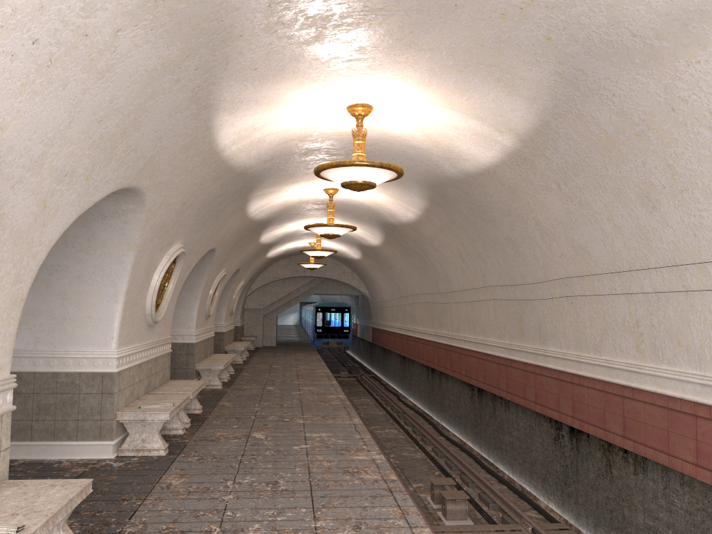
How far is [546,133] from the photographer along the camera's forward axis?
599 centimetres

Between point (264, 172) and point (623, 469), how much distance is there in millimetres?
6069

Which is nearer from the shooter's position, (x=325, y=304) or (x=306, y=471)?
(x=306, y=471)

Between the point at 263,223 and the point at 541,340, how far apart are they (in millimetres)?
7119

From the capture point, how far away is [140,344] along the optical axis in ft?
27.0

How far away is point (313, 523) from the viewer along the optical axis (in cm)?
501

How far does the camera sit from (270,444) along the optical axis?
7.87 m

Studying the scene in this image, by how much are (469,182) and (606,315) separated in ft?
8.56

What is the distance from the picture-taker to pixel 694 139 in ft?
14.9

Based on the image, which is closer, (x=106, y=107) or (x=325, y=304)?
(x=106, y=107)

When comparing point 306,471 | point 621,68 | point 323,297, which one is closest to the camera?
point 621,68

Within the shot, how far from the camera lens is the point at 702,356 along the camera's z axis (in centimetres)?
537

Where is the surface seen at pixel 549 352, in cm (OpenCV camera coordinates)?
(267, 118, 850)

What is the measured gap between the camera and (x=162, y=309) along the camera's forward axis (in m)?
9.10

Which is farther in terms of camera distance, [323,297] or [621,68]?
[323,297]

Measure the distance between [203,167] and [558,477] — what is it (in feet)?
20.3

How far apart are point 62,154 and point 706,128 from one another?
445 centimetres

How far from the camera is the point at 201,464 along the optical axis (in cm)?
681

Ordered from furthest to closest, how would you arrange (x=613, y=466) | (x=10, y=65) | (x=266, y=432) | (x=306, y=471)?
(x=266, y=432) → (x=613, y=466) → (x=306, y=471) → (x=10, y=65)

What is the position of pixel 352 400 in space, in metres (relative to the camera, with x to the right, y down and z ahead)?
(-0.10, 4.22, 19.55)

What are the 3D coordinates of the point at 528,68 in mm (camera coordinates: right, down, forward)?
(1438, -1659, 5154)

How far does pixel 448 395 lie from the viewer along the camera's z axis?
14261 millimetres

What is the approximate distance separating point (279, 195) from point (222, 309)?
860cm
